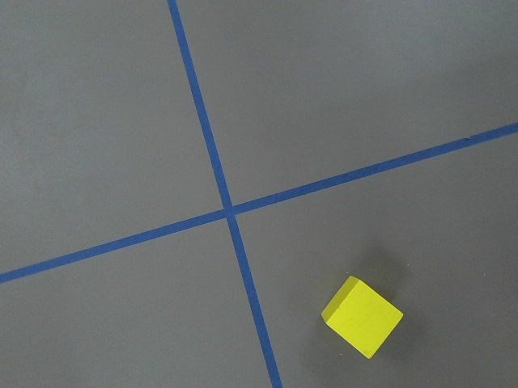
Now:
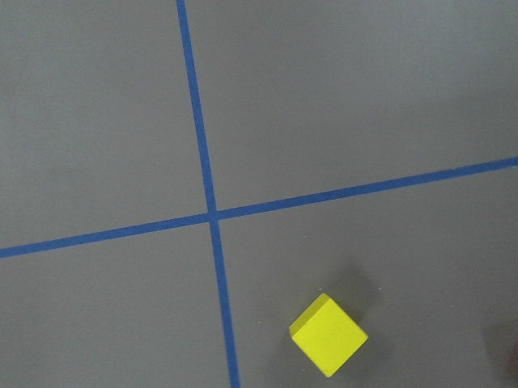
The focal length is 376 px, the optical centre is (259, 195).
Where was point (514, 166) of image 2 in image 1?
out of view
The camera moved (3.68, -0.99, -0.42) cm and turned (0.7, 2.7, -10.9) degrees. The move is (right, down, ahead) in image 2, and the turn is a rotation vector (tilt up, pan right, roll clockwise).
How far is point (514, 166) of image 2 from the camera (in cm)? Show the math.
Match in image 1: out of view, so can't triangulate
Estimated depth: about 42.3 cm
